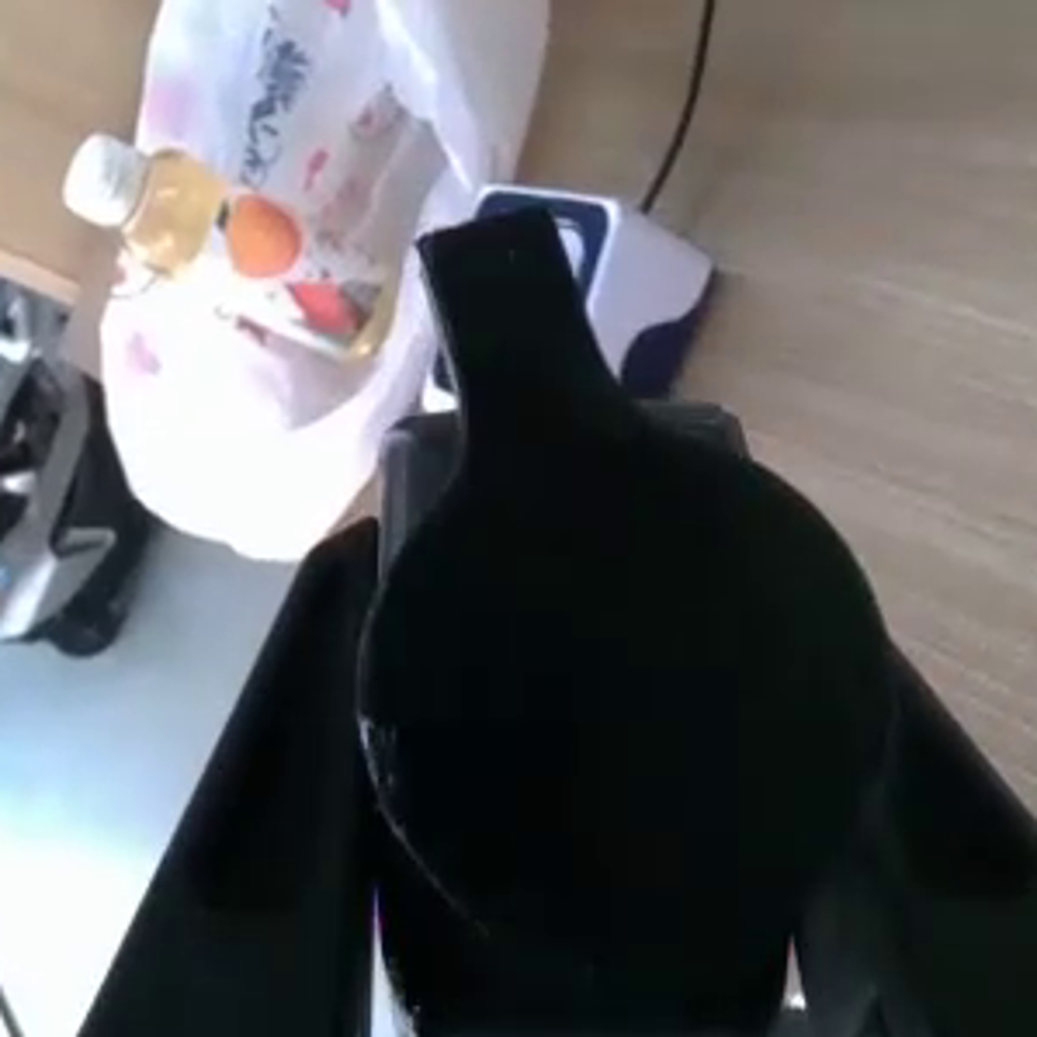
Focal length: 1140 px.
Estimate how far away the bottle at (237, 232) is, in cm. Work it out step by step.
Actual span: about 5.1 cm
Edges: (209, 287), (257, 194)
Apparent span = sqrt((257 - 209)^2 + (287 - 194)^2) = 105 px
Distance = focal length * actual span / apparent span = 1140 * 5.1 / 105 = 55.4 cm
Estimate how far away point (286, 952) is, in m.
0.081
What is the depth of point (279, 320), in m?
0.596
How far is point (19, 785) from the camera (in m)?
2.440
